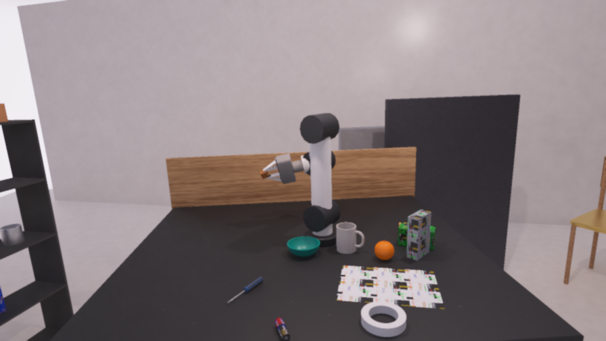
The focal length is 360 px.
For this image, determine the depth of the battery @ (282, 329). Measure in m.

0.89

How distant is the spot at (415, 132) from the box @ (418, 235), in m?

1.18

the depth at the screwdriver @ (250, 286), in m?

1.10

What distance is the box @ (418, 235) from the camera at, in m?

1.24

